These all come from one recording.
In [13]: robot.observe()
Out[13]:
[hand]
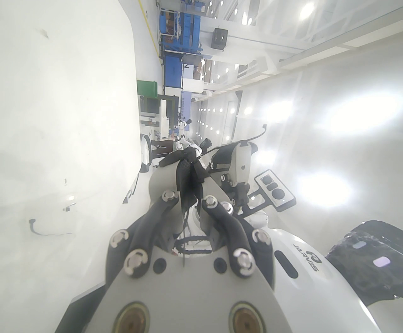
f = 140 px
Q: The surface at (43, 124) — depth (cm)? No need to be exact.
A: I'd say 19 cm.
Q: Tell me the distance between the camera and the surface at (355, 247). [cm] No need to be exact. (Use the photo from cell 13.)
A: Depth: 44 cm.
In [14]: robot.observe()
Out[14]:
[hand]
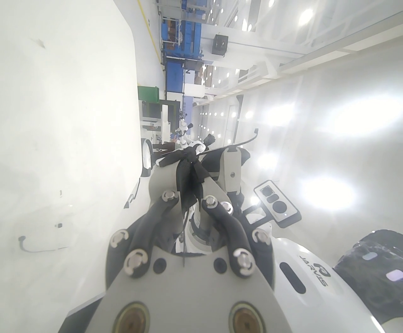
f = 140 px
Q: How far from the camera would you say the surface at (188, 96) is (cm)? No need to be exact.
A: Estimated at 605 cm.
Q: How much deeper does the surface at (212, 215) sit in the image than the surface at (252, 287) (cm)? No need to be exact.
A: The surface at (212, 215) is 3 cm farther back.
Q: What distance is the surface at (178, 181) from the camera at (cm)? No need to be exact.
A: Close to 12 cm.
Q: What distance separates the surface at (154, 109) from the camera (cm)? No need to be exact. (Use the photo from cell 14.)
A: 246 cm or so.
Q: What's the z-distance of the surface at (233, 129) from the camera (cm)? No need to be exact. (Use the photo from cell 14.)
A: Around 616 cm.
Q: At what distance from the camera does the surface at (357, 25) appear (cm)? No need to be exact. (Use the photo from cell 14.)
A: Roughly 266 cm from the viewpoint.
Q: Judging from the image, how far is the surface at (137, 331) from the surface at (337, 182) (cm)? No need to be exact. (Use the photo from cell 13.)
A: It's about 447 cm.
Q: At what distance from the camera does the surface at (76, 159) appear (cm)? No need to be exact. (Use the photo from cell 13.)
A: Close to 26 cm.
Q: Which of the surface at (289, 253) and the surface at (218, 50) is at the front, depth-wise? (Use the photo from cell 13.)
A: The surface at (289, 253) is in front.
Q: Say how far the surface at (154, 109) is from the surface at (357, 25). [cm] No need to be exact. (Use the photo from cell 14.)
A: I'd say 415 cm.
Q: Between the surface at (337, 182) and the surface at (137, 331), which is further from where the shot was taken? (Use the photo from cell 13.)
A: My answer is the surface at (337, 182).
